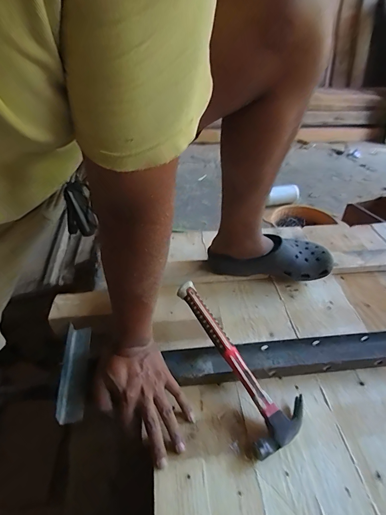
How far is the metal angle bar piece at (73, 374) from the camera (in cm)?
48.6
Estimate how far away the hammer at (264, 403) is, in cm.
49.5
